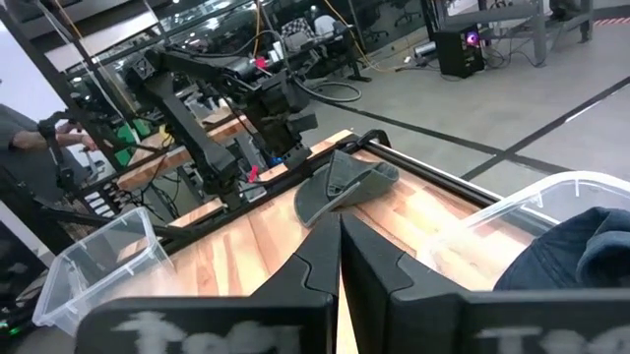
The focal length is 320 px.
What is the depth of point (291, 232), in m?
0.66
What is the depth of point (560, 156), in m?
1.75
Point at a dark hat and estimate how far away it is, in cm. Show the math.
Location: (345, 191)
Endpoints: (294, 201), (382, 162)
Apparent size = sqrt((382 - 294)**2 + (201 - 162)**2) = 96 px
Actual size ~ 21.0 cm
Depth = focal length * actual size / apparent size = 320 * 21.0 / 96 = 70.0 cm
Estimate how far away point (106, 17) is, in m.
4.19
